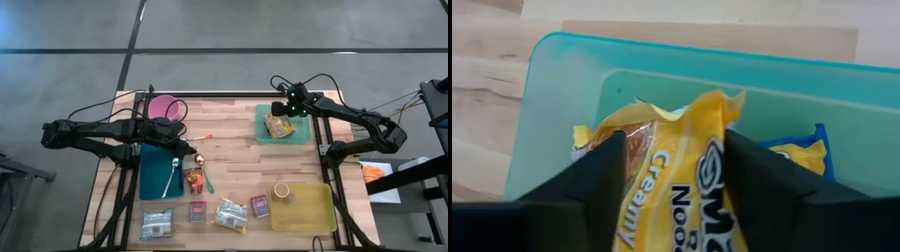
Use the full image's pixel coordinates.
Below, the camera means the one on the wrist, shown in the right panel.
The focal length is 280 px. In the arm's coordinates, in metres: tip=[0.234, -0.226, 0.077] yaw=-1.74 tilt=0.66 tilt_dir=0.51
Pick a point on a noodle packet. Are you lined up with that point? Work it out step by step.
Noodle packet: pixel (675, 189)
Where the gripper would land if lowered straight down: (722, 142)
Offset right in the image ≈ 0.002 m
Offset up in the image ≈ -0.015 m
Image right, in the arm's axes = (cos(yaw), sin(yaw)) = (cos(-1.74), sin(-1.74)) = (-0.168, -0.986)
Image up, in the arm's axes = (-sin(yaw), cos(yaw)) = (0.986, -0.168)
Move = offset right × image right + offset up × image up = 0.002 × (-0.168, -0.986) + (-0.015) × (0.986, -0.168) = (-0.015, 0.001) m
New position = tip + move = (0.234, -0.226) + (-0.015, 0.001) = (0.219, -0.225) m
Distance to move = √((-0.015)² + 0.001²) = 0.015 m
Lined up (within 0.02 m)? 0.015 < 0.02, so yes
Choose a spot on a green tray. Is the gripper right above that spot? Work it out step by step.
Green tray: pixel (565, 100)
Where the gripper would land if lowered straight down: (722, 142)
Offset right in the image ≈ -0.131 m
Offset up in the image ≈ 0.034 m
Image right, in the arm's axes = (cos(yaw), sin(yaw)) = (cos(-1.74), sin(-1.74)) = (-0.168, -0.986)
Image up, in the arm's axes = (-sin(yaw), cos(yaw)) = (0.986, -0.168)
Move = offset right × image right + offset up × image up = -0.131 × (-0.168, -0.986) + 0.034 × (0.986, -0.168) = (0.056, 0.123) m
New position = tip + move = (0.234, -0.226) + (0.056, 0.123) = (0.290, -0.103) m
Distance to move = √(0.056² + 0.123²) = 0.135 m
Lined up (within 0.02 m)? 0.135 ≥ 0.02, so no
